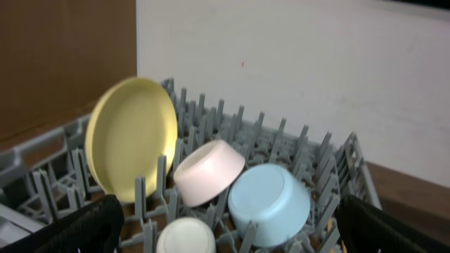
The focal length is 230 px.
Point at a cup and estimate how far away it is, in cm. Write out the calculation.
Position in the image: (268, 197)
Opposite edges: (239, 235), (294, 177)
Span in pixels = √((294 - 239)² + (235 - 177)²) = 80 px
True span ≈ 10.8 cm
Distance from the camera = focal length × true span / span in pixels = 230 × 10.8 / 80 = 31.1 cm
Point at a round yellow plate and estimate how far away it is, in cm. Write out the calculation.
Position in the image: (131, 126)
Opposite edges: (122, 201), (139, 78)
Span in pixels = √((139 - 122)² + (201 - 78)²) = 124 px
True span ≈ 17.6 cm
Distance from the camera = focal length × true span / span in pixels = 230 × 17.6 / 124 = 32.6 cm
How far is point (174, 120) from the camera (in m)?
0.42
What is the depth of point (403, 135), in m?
0.56
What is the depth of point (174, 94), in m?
0.62
